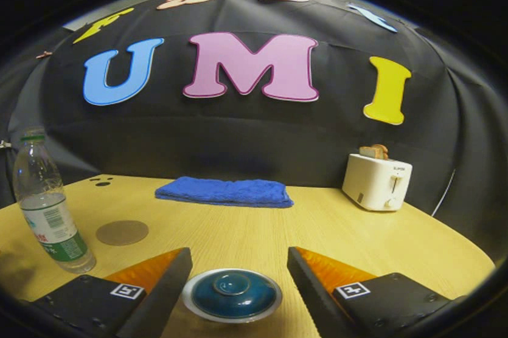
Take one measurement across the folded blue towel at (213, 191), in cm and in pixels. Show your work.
Physical size: about 37.0 cm
Endpoints: (157, 189), (288, 194)
Size in the image = sqrt((288 - 157)^2 + (194 - 189)^2) = 131 px
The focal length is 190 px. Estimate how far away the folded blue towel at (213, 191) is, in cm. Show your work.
Depth = focal length * physical size / size in the image = 190 * 37.0 / 131 = 53.7 cm
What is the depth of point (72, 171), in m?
0.708
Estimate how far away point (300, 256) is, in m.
0.127
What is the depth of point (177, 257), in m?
0.125
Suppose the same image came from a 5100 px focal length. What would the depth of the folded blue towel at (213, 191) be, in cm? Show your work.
Depth = focal length * physical size / size in the image = 5100 * 37.0 / 131 = 1440.5 cm
